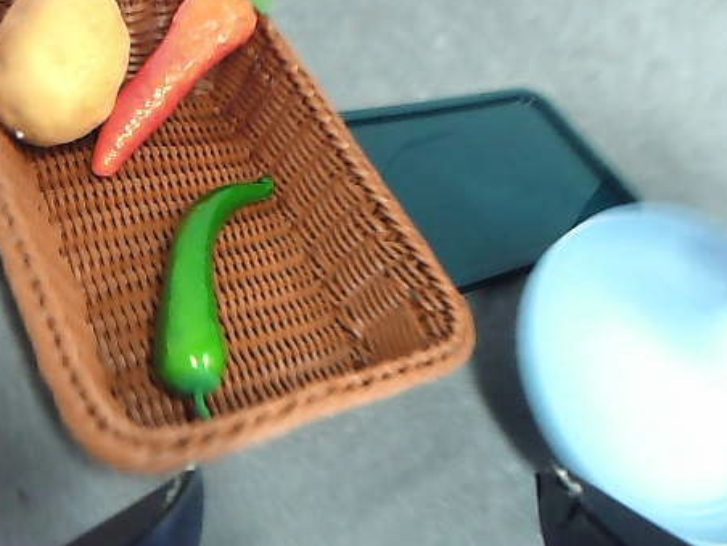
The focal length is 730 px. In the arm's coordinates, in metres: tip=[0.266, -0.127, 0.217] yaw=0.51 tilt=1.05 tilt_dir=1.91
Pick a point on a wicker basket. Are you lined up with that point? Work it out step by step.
Wicker basket: at (394, 277)
Spot straight below the gripper: below the image
Gap right in the image ≈ 0.058 m
Gap up in the image ≈ 0.207 m
Image right, in the arm's axes = (cos(yaw), sin(yaw)) = (cos(0.51), sin(0.51)) = (0.873, 0.488)
Image up, in the arm's axes = (-sin(yaw), cos(yaw)) = (-0.488, 0.873)
Move = gap right × image right + gap up × image up = 0.058 × (0.873, 0.488) + 0.207 × (-0.488, 0.873) = (-0.050, 0.209) m
Target = tip + move = (0.266, -0.127) + (-0.050, 0.209) = (0.216, 0.082) m
Distance to move = √((-0.050)² + 0.209²) = 0.215 m
Lined up (within 0.02 m)? 0.215 ≥ 0.02, so no
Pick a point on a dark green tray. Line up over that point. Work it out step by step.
Dark green tray: at (491, 173)
Spot straight below the gripper: below the image
Gap right in the image ≈ 0.150 m
Gap up in the image ≈ 0.374 m
Image right, in the arm's axes = (cos(yaw), sin(yaw)) = (cos(0.51), sin(0.51)) = (0.873, 0.488)
Image up, in the arm's axes = (-sin(yaw), cos(yaw)) = (-0.488, 0.873)
Move = gap right × image right + gap up × image up = 0.150 × (0.873, 0.488) + 0.374 × (-0.488, 0.873) = (-0.052, 0.400) m
Target = tip + move = (0.266, -0.127) + (-0.052, 0.400) = (0.214, 0.273) m
Distance to move = √((-0.052)² + 0.400²) = 0.403 m
Lined up before the move (within 0.02 m)? 0.403 ≥ 0.02, so no
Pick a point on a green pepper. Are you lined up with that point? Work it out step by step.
Green pepper: at (193, 300)
Spot straight below the gripper: below the image
Gap right in the image ≈ -0.043 m
Gap up in the image ≈ 0.169 m
Image right, in the arm's axes = (cos(yaw), sin(yaw)) = (cos(0.51), sin(0.51)) = (0.873, 0.488)
Image up, in the arm's axes = (-sin(yaw), cos(yaw)) = (-0.488, 0.873)
Move = gap right × image right + gap up × image up = -0.043 × (0.873, 0.488) + 0.169 × (-0.488, 0.873) = (-0.120, 0.127) m
Target = tip + move = (0.266, -0.127) + (-0.120, 0.127) = (0.146, 0.000) m
Distance to move = √((-0.120)² + 0.127²) = 0.175 m
Lined up (within 0.02 m)? 0.175 ≥ 0.02, so no
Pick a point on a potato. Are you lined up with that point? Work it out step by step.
Potato: at (58, 60)
Spot straight below the gripper: below the image
Gap right in the image ≈ -0.126 m
Gap up in the image ≈ 0.272 m
Image right, in the arm's axes = (cos(yaw), sin(yaw)) = (cos(0.51), sin(0.51)) = (0.873, 0.488)
Image up, in the arm's axes = (-sin(yaw), cos(yaw)) = (-0.488, 0.873)
Move = gap right × image right + gap up × image up = -0.126 × (0.873, 0.488) + 0.272 × (-0.488, 0.873) = (-0.243, 0.176) m
Target = tip + move = (0.266, -0.127) + (-0.243, 0.176) = (0.023, 0.049) m
Distance to move = √((-0.243)² + 0.176²) = 0.300 m
Lined up (within 0.02 m)? 0.300 ≥ 0.02, so no
